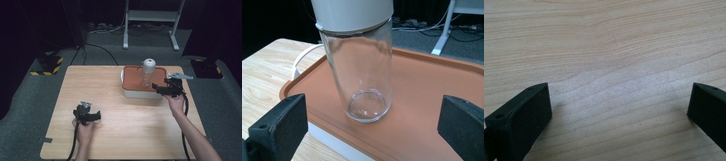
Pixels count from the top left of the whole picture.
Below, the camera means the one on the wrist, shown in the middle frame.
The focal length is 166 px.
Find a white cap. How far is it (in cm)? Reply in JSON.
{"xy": [352, 13], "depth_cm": 10.7}
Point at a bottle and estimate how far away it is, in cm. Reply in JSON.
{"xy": [360, 76], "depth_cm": 14.5}
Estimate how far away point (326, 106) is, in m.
0.219
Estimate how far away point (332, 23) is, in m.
0.114
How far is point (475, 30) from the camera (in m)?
1.591
